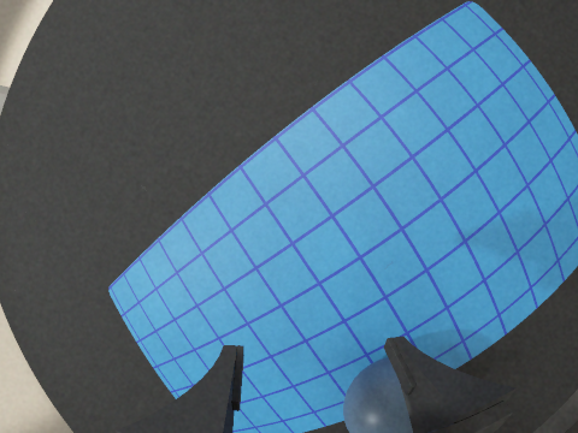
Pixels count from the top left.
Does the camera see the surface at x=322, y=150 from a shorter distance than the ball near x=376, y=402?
nope
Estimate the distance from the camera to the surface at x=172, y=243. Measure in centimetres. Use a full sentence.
Seen from the camera, the surface at x=172, y=243 lies at a depth of 21.4 cm.
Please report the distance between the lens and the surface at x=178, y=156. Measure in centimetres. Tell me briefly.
The surface at x=178, y=156 is at a depth of 20.9 cm.
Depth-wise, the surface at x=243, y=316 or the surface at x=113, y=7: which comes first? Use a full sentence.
Of the surface at x=243, y=316 and the surface at x=113, y=7, the one in front from the camera's view is the surface at x=243, y=316.
